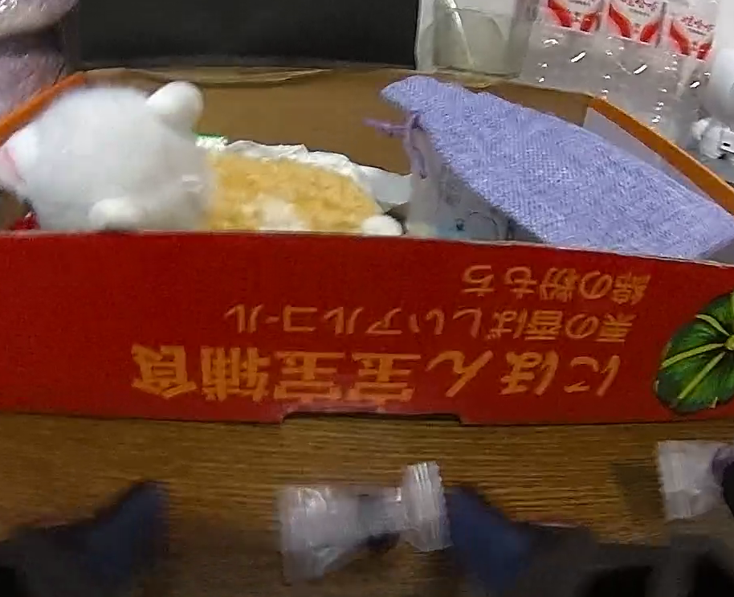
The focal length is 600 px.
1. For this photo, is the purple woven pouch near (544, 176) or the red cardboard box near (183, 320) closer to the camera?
The red cardboard box.
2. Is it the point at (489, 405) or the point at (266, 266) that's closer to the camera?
The point at (266, 266).
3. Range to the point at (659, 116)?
529mm.
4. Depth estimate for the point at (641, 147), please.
311mm.
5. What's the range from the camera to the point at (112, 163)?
146mm.
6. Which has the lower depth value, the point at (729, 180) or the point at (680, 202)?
The point at (680, 202).
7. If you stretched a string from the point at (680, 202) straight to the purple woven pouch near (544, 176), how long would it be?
56mm.
